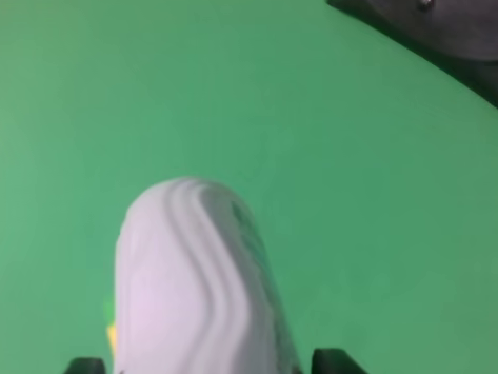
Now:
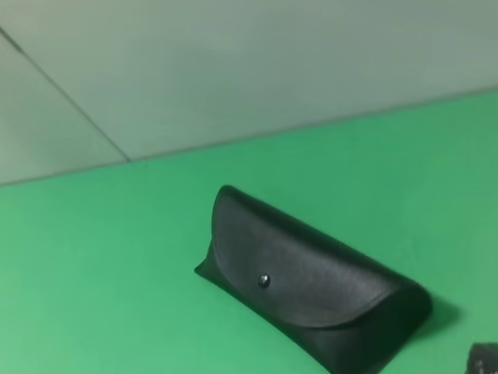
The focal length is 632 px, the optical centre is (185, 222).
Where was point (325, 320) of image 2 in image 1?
out of view
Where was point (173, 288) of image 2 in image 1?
[298, 29]
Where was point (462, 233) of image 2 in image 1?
out of view
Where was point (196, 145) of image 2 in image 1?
out of view
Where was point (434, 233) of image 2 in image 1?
out of view
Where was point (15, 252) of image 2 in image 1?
[114, 4]
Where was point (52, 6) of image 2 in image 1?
out of view
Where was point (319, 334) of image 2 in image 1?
out of view
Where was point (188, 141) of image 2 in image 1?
out of view
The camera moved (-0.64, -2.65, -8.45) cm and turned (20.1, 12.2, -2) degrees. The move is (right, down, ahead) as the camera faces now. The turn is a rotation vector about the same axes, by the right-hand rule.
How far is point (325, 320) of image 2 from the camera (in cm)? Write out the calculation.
Match in image 1: out of view, so can't triangulate
Depth by eye ≈ 37.8 cm
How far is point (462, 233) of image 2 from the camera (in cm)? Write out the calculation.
Match in image 1: out of view, so can't triangulate
Depth by eye ≈ 39.4 cm
